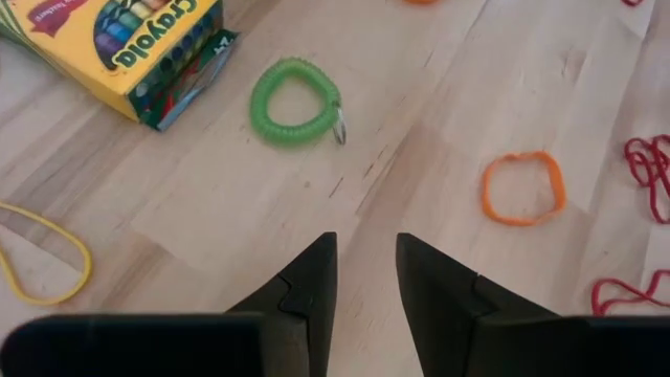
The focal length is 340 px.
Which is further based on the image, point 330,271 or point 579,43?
point 579,43

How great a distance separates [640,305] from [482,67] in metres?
0.19

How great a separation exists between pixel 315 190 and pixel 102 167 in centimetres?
10.2

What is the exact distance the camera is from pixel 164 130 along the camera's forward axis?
0.17 metres

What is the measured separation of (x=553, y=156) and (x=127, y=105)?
0.839ft

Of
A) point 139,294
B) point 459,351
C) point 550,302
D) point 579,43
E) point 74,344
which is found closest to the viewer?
point 74,344

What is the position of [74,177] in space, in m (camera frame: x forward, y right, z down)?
(0.153, -0.120, -0.006)

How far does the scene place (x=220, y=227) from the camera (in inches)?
6.46

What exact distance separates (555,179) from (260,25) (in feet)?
0.70

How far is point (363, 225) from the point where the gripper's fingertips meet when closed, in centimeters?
7.4

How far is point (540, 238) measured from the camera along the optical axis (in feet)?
0.69

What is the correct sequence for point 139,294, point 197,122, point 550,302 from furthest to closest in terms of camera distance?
point 550,302
point 197,122
point 139,294

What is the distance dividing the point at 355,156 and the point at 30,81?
162 mm

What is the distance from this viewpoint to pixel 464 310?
60 millimetres

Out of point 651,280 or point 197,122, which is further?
point 651,280

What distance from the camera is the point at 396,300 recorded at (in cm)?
17.7

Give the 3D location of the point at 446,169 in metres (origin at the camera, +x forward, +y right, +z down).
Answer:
(0.206, 0.066, -0.014)

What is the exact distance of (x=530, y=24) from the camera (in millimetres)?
260

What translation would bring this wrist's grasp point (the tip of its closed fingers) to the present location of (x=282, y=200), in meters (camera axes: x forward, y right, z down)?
(0.066, -0.039, -0.014)

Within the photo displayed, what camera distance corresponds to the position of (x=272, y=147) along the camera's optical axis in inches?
7.14

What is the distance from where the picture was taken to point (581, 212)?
22.5cm

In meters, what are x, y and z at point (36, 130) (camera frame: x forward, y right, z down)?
(0.154, -0.139, -0.028)

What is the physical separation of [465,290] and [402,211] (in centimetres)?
12.6

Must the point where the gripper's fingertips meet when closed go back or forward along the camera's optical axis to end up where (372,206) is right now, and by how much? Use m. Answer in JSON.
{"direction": "forward", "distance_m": 0.078}

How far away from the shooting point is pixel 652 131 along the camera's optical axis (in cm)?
26.5

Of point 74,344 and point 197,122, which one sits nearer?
point 74,344

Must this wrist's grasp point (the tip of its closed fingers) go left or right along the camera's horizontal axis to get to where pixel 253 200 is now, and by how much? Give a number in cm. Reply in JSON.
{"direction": "left", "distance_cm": 5.3}
